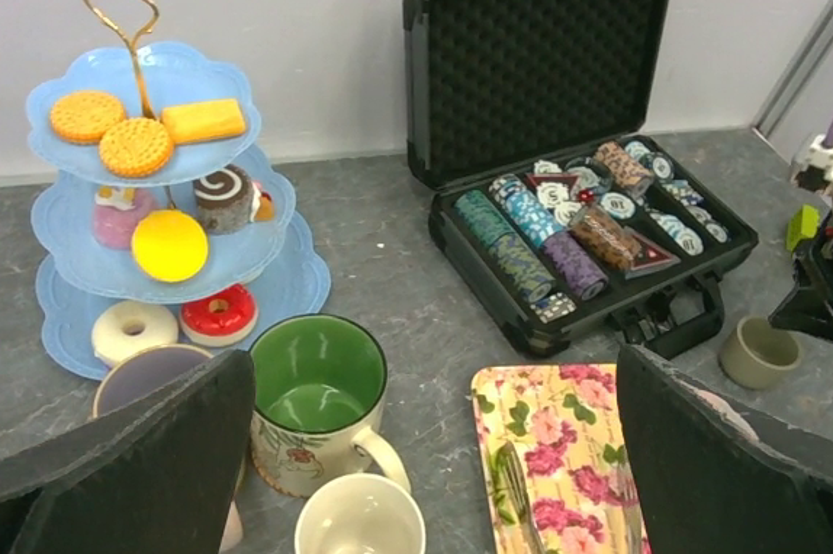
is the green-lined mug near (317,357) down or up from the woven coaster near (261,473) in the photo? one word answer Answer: up
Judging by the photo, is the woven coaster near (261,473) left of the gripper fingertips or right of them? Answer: left
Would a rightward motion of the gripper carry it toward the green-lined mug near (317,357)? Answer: no
